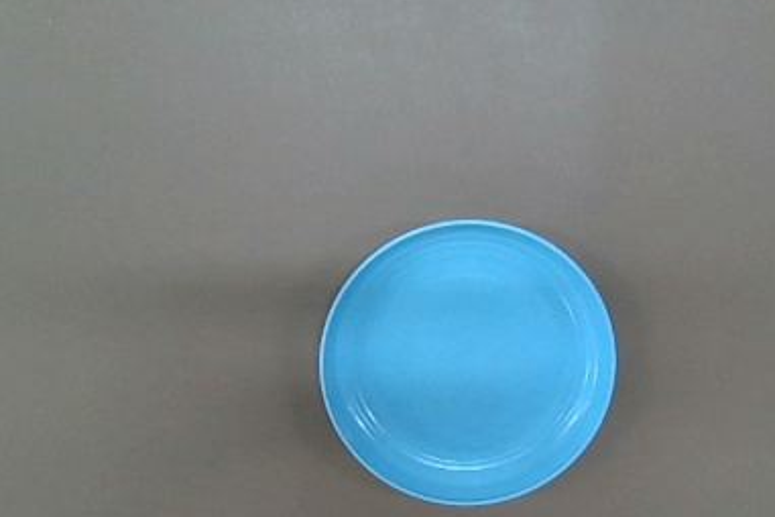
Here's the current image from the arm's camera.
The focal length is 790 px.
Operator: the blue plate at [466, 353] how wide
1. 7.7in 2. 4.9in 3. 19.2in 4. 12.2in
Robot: 1. 7.7in
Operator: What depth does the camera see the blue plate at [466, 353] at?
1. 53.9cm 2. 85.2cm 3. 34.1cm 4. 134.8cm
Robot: 1. 53.9cm
